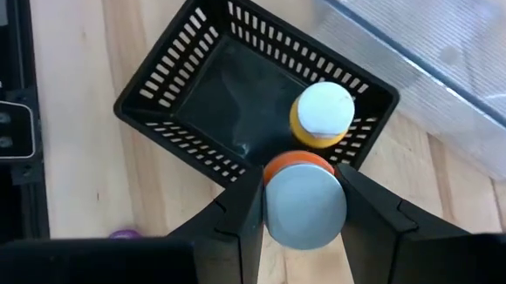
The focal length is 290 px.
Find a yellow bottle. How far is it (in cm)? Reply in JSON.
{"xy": [322, 115], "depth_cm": 13.3}
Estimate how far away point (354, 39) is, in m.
0.239
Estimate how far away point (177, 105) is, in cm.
23.4
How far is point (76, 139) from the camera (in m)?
0.236
